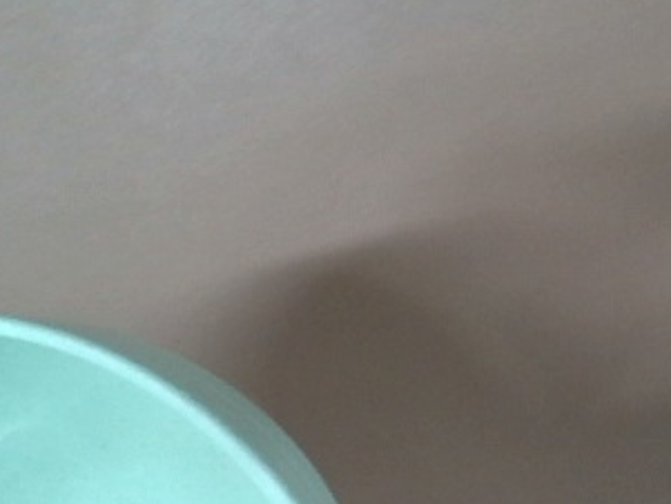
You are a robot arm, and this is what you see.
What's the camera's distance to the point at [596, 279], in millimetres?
The depth is 239 millimetres.
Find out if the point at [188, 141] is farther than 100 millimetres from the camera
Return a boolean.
True
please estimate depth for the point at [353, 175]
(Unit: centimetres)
That's 24.8 centimetres.
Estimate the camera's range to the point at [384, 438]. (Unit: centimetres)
Approximately 26.4 centimetres.
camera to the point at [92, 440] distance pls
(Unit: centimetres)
18.2 centimetres or so.
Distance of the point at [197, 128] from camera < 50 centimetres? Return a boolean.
True
